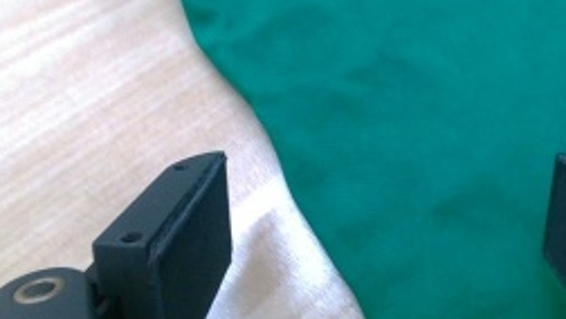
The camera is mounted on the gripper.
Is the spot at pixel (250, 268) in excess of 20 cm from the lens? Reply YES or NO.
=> NO
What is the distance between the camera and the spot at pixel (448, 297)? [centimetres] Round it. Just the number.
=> 10
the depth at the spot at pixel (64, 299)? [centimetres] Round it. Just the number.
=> 7
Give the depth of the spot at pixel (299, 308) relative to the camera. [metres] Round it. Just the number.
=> 0.12
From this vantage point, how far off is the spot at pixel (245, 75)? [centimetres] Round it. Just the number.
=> 14
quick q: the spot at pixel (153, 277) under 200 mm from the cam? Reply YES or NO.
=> YES
